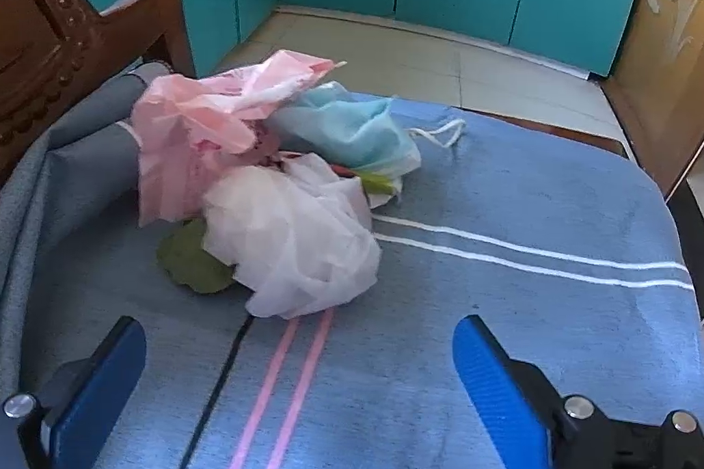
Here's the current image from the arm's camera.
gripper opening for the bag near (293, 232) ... 6.8 centimeters
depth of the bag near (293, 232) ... 15.5 centimeters
